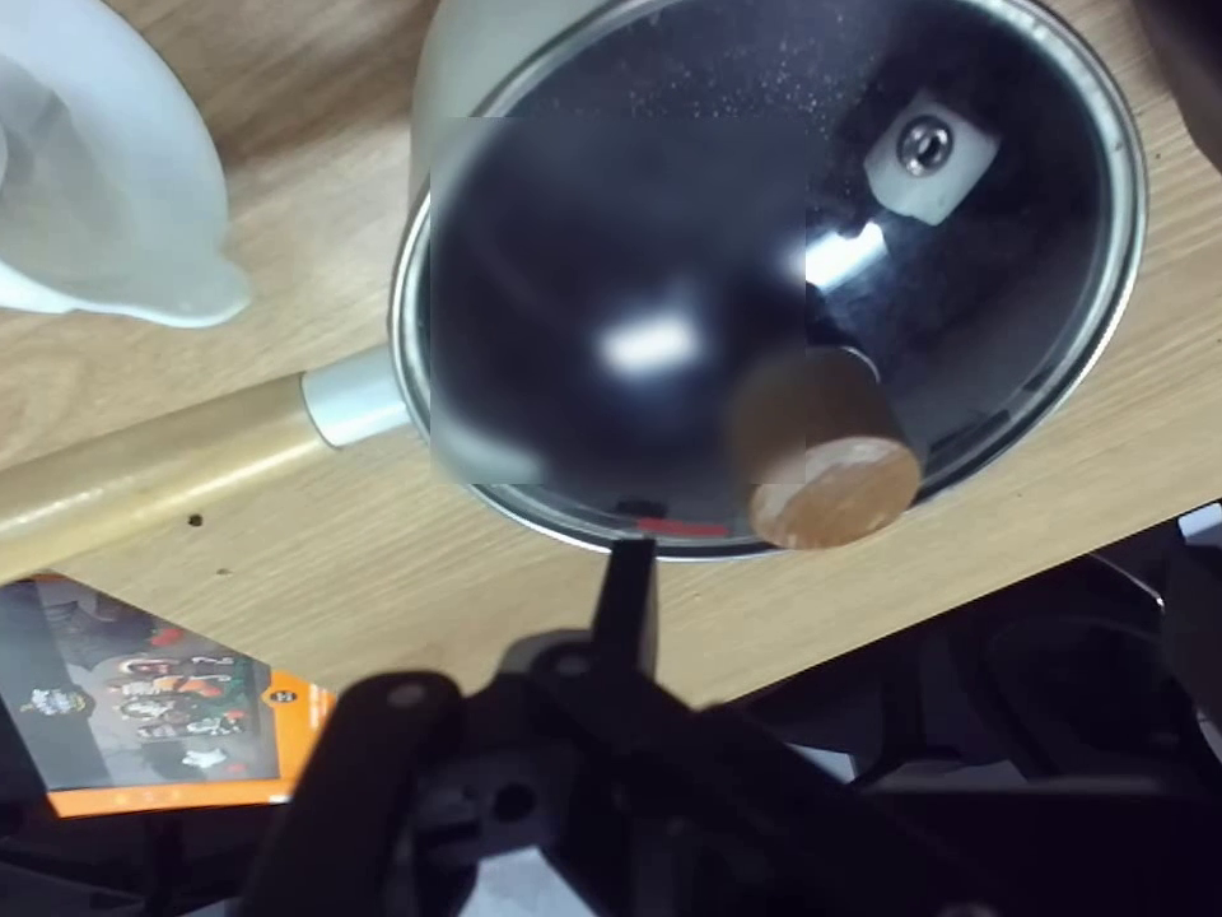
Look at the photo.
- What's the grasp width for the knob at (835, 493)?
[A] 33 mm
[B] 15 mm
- [A]
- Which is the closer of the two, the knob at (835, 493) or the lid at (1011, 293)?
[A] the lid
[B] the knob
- [B]
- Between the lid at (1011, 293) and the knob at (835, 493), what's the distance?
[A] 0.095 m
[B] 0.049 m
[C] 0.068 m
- [C]
